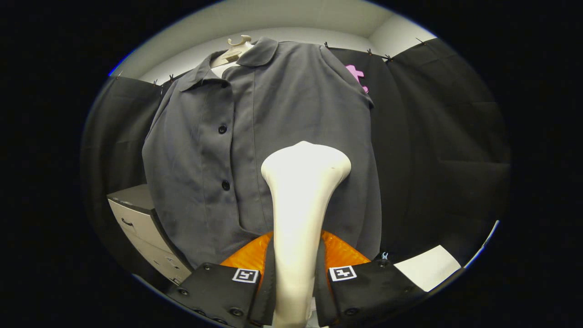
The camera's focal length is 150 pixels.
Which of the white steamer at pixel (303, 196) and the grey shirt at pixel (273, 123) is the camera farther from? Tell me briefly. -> My answer is the grey shirt.
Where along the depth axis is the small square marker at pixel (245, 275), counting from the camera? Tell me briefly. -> Depth: 57 mm.
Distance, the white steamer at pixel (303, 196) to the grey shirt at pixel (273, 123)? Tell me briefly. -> Just about 134 mm.
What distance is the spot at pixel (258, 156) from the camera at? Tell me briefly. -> Looks like 201 mm.
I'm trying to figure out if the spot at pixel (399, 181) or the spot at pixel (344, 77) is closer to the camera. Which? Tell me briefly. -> The spot at pixel (344, 77) is closer to the camera.
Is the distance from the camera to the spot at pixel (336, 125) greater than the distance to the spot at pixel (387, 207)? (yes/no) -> No
